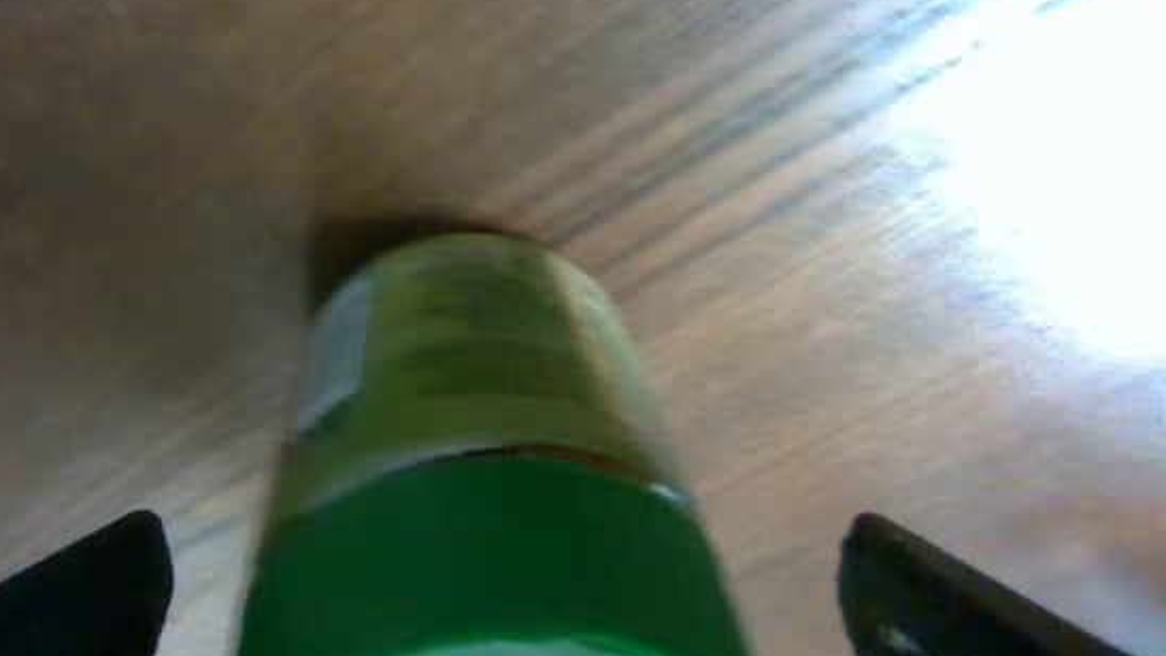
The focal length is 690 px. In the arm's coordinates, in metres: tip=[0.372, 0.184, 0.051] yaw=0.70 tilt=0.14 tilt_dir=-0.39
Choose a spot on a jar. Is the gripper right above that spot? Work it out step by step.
Jar: at (469, 397)
Where the gripper would land: (479, 318)
Gap right in the image ≈ -0.003 m
Gap up in the image ≈ 0.020 m (measured parallel to the ground, though from here the point appears below the landing spot)
Image right, in the arm's axes = (cos(yaw), sin(yaw)) = (cos(0.70), sin(0.70)) = (0.765, 0.644)
Image up, in the arm's axes = (-sin(yaw), cos(yaw)) = (-0.644, 0.765)
Move = gap right · image right + gap up · image up = -0.003 · (0.765, 0.644) + 0.020 · (-0.644, 0.765) = (-0.015, 0.013) m
Goal = tip + move = (0.372, 0.184) + (-0.015, 0.013) = (0.357, 0.197) m
Distance to move = √((-0.015)² + 0.013²) = 0.01985 m
Lined up (within 0.02 m)? 0.01985 < 0.02, so yes
